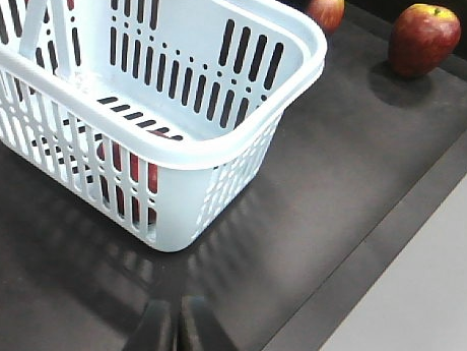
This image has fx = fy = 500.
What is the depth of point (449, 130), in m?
0.562
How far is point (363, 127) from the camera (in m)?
0.553
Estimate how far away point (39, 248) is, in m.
0.418
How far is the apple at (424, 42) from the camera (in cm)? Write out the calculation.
Real span: about 7.0 cm
Edges: (399, 17), (442, 60)
Span in the image = sqrt((442 - 399)^2 + (60 - 17)^2) = 61 px
Depth = focal length * real span / span in the image = 500 * 7.0 / 61 = 57.4 cm
